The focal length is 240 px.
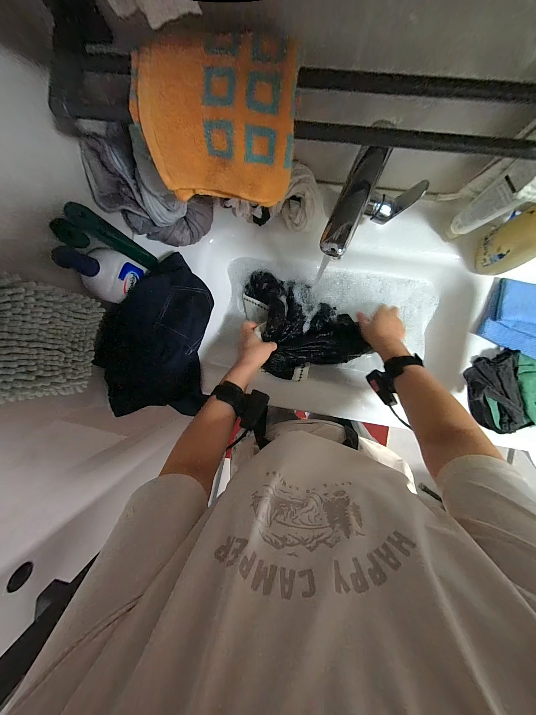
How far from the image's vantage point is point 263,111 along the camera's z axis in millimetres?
244

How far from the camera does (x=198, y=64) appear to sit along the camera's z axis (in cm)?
23.6

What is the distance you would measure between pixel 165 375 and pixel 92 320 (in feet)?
0.54

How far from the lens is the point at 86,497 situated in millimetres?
512

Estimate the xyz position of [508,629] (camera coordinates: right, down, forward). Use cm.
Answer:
(14.6, 16.5, 14.6)

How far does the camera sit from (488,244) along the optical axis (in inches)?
17.55

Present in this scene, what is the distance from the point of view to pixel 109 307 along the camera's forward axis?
17.42 inches

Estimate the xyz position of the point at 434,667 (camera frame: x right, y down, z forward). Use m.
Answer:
(0.096, 0.178, 0.139)

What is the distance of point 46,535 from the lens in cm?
42.4

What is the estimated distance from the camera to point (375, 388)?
45.6 centimetres

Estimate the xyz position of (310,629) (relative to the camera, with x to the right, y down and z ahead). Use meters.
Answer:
(0.028, 0.182, 0.161)

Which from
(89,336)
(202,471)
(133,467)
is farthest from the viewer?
(133,467)

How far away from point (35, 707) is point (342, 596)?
0.18 meters

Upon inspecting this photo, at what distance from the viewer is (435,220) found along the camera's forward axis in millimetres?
470

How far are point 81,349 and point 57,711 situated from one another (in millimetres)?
373

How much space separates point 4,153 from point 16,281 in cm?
17.7

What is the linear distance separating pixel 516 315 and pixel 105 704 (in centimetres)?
68.5

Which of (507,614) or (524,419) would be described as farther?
(524,419)

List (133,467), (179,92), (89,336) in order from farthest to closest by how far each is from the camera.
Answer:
(133,467) > (89,336) > (179,92)

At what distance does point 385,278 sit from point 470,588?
0.54m

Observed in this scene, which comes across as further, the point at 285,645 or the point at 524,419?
the point at 524,419

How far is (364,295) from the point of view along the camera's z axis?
0.57 meters
